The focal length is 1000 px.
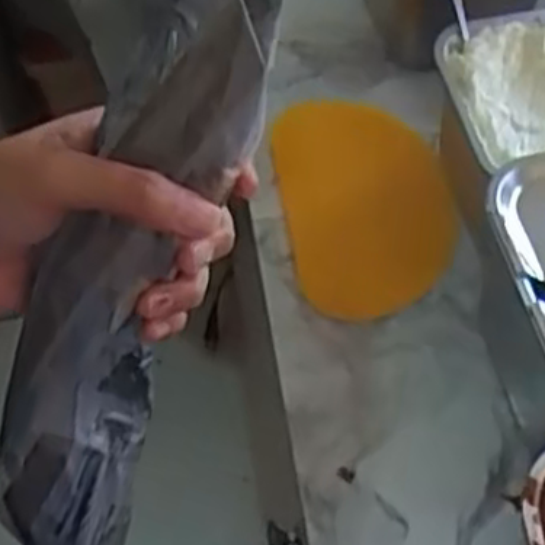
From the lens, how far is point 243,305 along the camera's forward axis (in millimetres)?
1346

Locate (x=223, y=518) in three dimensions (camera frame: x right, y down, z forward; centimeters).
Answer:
(-6.2, 31.3, 133.0)

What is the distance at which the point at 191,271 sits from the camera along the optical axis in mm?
373

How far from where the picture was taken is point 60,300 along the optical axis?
0.38 m

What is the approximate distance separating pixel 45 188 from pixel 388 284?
0.31 metres

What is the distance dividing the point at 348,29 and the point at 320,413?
0.897 feet

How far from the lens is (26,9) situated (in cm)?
121.0

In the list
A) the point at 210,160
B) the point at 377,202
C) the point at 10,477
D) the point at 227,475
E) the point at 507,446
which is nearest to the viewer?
the point at 210,160

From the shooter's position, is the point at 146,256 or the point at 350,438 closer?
the point at 146,256

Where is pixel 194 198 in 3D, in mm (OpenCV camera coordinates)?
(-27, -26, 354)

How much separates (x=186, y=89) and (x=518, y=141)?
0.23m

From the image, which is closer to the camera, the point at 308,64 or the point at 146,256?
the point at 146,256

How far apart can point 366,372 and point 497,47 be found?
0.622 ft

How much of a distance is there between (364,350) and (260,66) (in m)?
0.23

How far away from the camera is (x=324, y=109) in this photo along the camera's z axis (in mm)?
617

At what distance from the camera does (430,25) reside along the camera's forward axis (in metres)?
0.58

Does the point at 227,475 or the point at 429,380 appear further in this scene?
the point at 227,475

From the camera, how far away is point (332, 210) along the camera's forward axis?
64.3 centimetres

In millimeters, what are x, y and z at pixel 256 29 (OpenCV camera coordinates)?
(-6, -87, 354)

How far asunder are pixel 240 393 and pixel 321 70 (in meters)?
0.80

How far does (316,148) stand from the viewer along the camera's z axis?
635mm

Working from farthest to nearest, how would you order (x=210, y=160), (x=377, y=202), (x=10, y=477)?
1. (x=377, y=202)
2. (x=10, y=477)
3. (x=210, y=160)

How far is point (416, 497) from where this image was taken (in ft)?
1.64
